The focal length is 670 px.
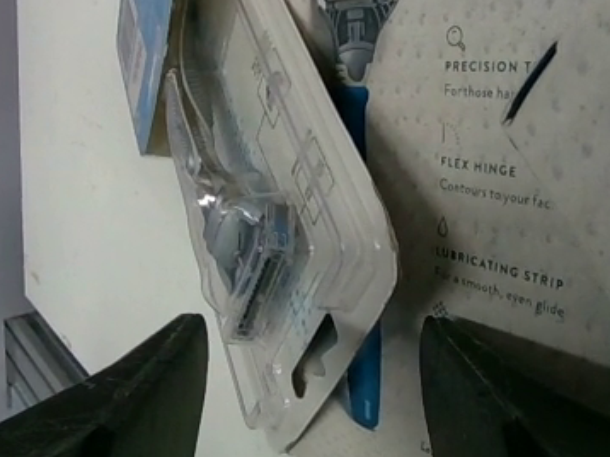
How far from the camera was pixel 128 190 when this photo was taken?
35.8cm

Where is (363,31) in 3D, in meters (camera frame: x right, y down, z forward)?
(0.014, -0.046, 0.158)

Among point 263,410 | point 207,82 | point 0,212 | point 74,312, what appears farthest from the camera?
point 0,212

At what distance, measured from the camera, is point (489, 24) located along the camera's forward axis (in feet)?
0.426

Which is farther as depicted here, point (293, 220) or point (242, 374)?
point (242, 374)

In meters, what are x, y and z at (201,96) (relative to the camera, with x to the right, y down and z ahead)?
(-0.034, -0.043, 0.222)

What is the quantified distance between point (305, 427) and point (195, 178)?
82 millimetres

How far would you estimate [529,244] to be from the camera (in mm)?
128

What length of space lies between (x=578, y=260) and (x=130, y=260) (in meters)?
0.285

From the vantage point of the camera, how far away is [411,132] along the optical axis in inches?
5.89

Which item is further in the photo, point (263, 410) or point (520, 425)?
point (263, 410)

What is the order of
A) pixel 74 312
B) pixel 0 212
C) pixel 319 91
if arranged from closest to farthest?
pixel 319 91 → pixel 74 312 → pixel 0 212

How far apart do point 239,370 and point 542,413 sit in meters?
0.135

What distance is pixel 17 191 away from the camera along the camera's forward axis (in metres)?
0.552

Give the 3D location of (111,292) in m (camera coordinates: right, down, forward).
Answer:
(-0.112, 0.037, 0.392)

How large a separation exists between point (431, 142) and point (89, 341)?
1.136ft

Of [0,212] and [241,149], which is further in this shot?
[0,212]

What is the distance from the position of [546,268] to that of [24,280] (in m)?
0.536

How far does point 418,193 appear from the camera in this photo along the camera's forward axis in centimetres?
15.0

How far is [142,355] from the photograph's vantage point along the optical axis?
4.53 inches

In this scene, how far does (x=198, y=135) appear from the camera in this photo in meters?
0.211

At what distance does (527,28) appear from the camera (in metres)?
0.124

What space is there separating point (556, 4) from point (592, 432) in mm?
76
